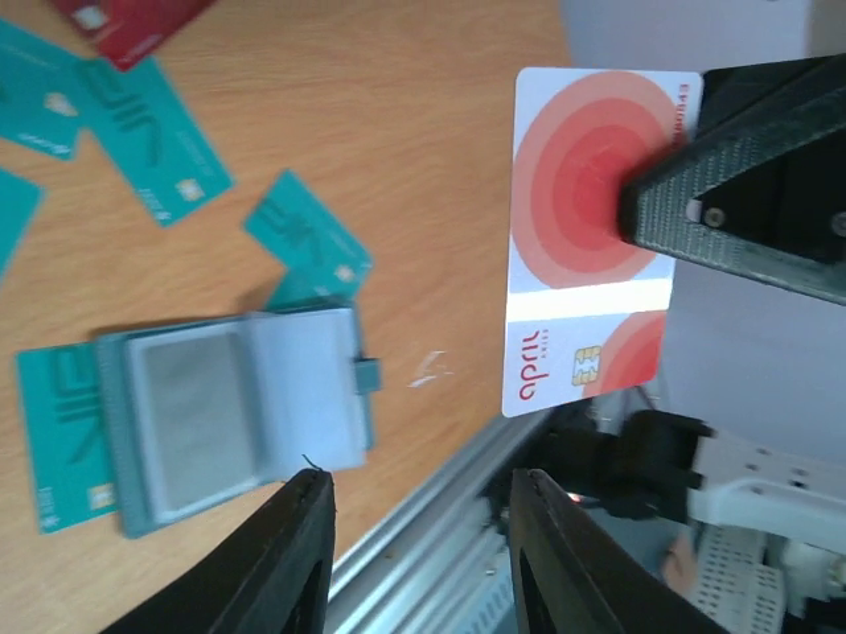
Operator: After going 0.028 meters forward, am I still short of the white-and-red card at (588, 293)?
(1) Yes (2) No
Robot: 1
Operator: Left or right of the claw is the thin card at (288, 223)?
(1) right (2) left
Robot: 2
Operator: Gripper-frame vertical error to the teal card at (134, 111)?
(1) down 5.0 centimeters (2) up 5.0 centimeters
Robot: 2
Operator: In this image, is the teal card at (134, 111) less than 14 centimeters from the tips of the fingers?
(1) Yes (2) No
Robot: 2
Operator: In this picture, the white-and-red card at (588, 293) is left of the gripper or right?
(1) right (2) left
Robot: 1
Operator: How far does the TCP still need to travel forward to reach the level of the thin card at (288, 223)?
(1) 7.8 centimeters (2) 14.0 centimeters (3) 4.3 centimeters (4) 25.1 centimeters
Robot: 4
